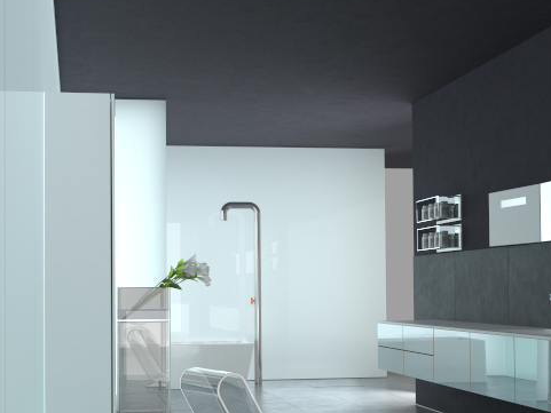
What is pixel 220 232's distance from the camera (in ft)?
53.4

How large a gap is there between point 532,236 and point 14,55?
7.24 m

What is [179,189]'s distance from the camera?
16.2 m

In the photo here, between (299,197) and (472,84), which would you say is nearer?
(472,84)

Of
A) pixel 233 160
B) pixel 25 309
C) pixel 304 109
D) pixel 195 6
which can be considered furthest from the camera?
pixel 233 160

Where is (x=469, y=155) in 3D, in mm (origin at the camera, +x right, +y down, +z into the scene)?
(2089, -552, 11120)

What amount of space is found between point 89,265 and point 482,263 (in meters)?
5.91

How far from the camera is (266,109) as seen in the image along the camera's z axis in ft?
43.3

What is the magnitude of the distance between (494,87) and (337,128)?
4.58 meters

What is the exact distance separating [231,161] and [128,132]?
14.0 feet

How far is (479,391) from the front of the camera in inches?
347

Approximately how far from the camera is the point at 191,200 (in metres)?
16.2

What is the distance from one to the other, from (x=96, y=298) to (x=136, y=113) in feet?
22.5

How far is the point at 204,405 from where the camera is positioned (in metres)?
7.24

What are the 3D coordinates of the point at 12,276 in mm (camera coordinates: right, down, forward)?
(-731, 194, 2786)

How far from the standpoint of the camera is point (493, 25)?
9226 mm

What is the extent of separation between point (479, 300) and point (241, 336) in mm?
5299

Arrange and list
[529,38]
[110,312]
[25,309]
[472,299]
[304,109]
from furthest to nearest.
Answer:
[304,109] → [472,299] → [529,38] → [110,312] → [25,309]

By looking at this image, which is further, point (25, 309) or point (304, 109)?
point (304, 109)

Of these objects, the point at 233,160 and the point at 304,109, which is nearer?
the point at 304,109

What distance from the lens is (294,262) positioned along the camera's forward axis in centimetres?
1647

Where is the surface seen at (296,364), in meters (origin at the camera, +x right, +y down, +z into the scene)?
(0.33, 2.56, 16.33)

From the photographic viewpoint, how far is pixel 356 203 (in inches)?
659
